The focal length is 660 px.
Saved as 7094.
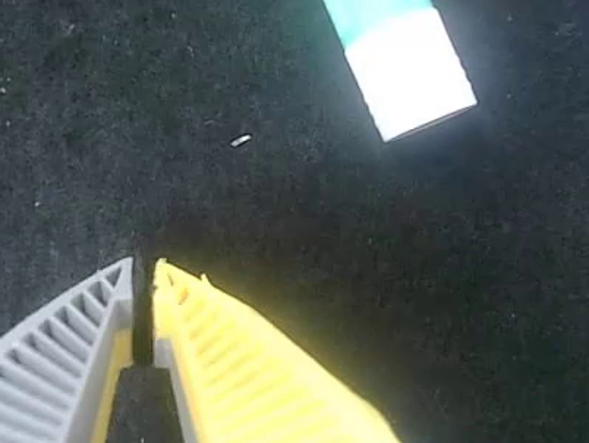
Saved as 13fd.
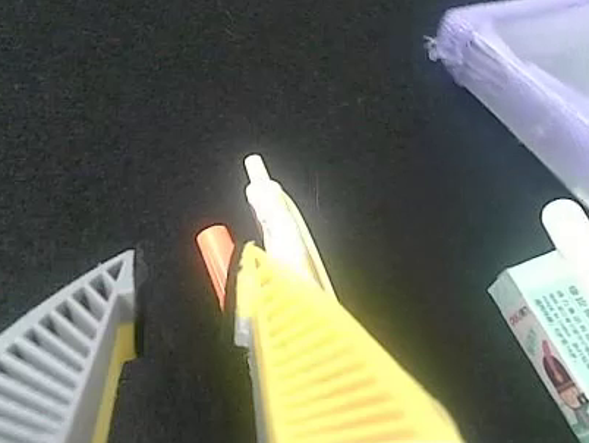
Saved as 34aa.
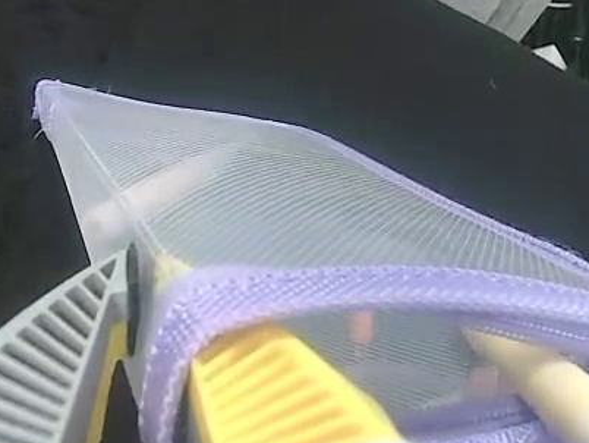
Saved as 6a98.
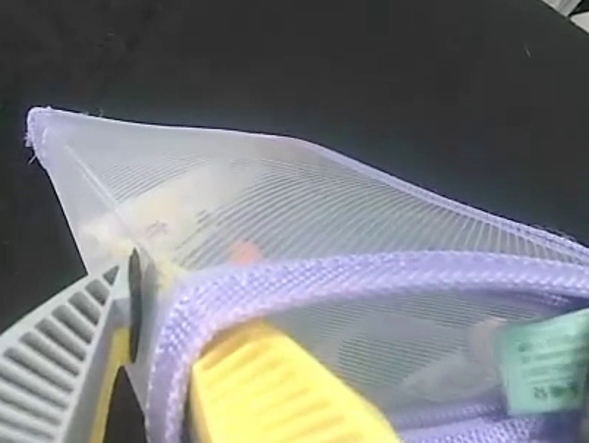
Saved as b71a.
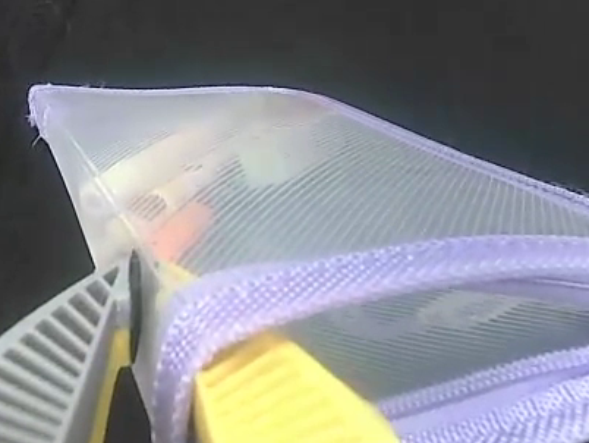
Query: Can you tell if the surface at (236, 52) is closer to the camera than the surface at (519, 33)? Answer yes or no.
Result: Yes
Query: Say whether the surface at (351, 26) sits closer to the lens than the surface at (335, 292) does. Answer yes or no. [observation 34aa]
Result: No
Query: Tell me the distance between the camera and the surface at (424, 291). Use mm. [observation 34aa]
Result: 122 millimetres
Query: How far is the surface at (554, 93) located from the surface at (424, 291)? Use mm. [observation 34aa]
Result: 328 millimetres
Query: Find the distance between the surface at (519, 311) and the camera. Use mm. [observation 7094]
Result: 148 millimetres
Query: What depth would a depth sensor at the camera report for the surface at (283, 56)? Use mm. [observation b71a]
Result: 294 millimetres
